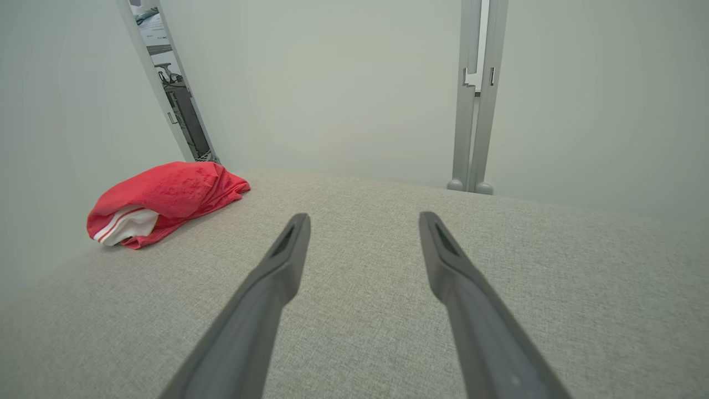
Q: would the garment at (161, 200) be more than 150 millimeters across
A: nope
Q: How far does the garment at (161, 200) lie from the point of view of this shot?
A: about 36.3 centimeters
